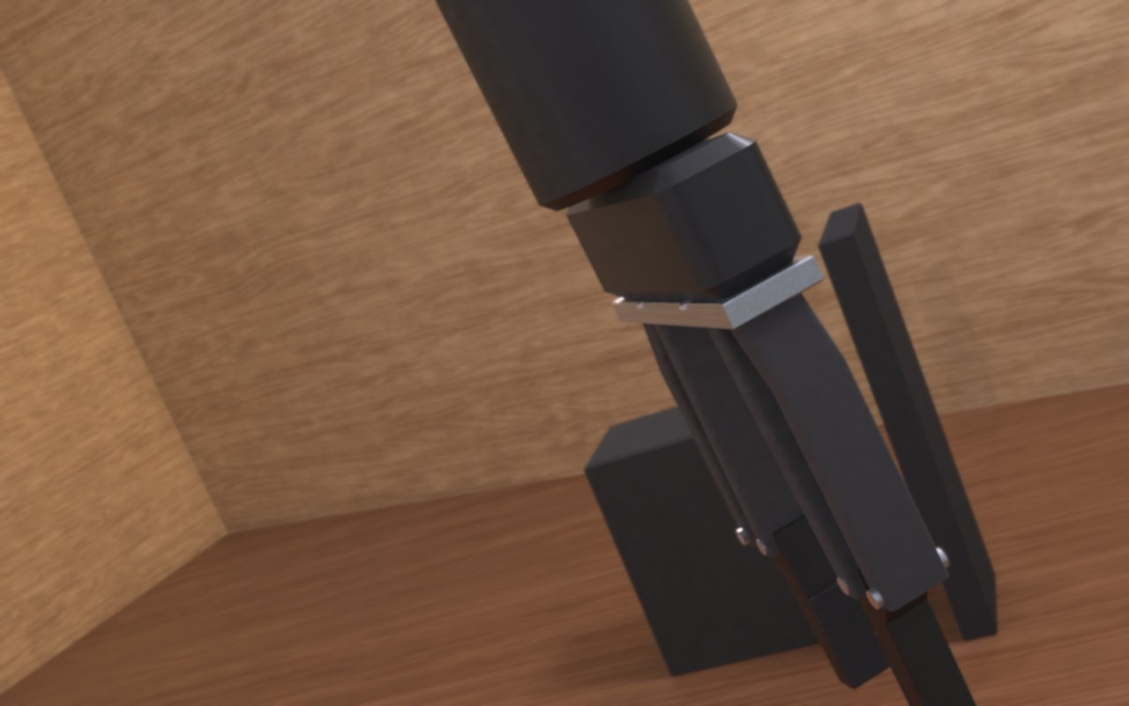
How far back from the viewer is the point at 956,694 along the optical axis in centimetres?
32.2

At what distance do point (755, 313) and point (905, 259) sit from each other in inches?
99.08

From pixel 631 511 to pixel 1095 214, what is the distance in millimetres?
1042

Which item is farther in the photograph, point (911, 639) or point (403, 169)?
point (403, 169)

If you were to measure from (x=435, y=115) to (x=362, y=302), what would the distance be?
58.0 cm

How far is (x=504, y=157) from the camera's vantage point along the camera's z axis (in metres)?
3.12

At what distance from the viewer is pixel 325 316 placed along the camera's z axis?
3.61 metres

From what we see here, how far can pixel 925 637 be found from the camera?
0.32m

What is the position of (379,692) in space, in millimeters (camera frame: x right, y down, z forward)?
(-343, 630, 2612)

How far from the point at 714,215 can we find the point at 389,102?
302.1 centimetres

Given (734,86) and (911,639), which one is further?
(734,86)

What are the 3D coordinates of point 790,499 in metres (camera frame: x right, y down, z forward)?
(0.059, 0.038, 0.364)

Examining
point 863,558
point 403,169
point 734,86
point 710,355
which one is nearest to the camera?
point 863,558

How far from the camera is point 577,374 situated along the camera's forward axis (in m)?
3.26

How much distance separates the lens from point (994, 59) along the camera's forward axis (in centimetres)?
248.6

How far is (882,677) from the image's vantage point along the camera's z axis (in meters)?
1.96

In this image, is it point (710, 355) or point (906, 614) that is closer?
point (906, 614)

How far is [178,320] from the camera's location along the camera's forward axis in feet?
12.87

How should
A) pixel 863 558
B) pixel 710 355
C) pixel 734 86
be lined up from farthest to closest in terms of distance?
pixel 734 86 → pixel 710 355 → pixel 863 558

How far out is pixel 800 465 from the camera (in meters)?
0.31

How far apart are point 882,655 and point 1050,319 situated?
2403 millimetres

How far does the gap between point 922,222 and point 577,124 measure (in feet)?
8.12

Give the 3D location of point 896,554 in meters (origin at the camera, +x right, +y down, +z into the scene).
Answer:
(0.071, 0.043, 0.300)
